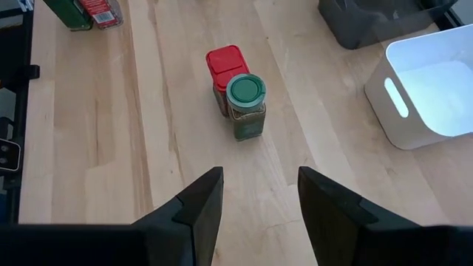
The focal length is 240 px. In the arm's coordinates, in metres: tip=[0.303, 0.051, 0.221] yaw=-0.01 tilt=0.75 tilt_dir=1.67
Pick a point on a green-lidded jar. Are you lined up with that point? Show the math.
Green-lidded jar: at (245, 100)
Spot straight below the gripper: (261, 211)
Offset right in the picture ~ -0.013 m
Offset up in the picture ~ 0.109 m
Picture right, in the arm's axes = (cos(yaw), sin(yaw)) = (cos(-0.01), sin(-0.01)) = (1.000, -0.010)
Picture up, in the arm's axes = (-sin(yaw), cos(yaw)) = (0.010, 1.000)
Move = offset right * picture right + offset up * picture up = -0.013 * (1.000, -0.010) + 0.109 * (0.010, 1.000) = (-0.012, 0.109) m
New position = tip + move = (0.303, 0.051) + (-0.012, 0.109) = (0.291, 0.160) m
Length of the move = sqrt((-0.012)**2 + 0.109**2) = 0.110 m
Lined up (within 0.02 m)? 0.110 >= 0.02, so no
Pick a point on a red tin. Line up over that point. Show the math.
Red tin: at (225, 66)
Spot straight below the gripper: (261, 211)
Offset right in the picture ~ -0.042 m
Offset up in the picture ~ 0.173 m
Picture right, in the arm's axes = (cos(yaw), sin(yaw)) = (cos(-0.01), sin(-0.01)) = (1.000, -0.010)
Picture up, in the arm's axes = (-sin(yaw), cos(yaw)) = (0.010, 1.000)
Move = offset right * picture right + offset up * picture up = -0.042 * (1.000, -0.010) + 0.173 * (0.010, 1.000) = (-0.040, 0.173) m
New position = tip + move = (0.303, 0.051) + (-0.040, 0.173) = (0.263, 0.224) m
Length of the move = sqrt((-0.040)**2 + 0.173**2) = 0.178 m
Lined up to begin with (within 0.02 m)? 0.178 >= 0.02, so no
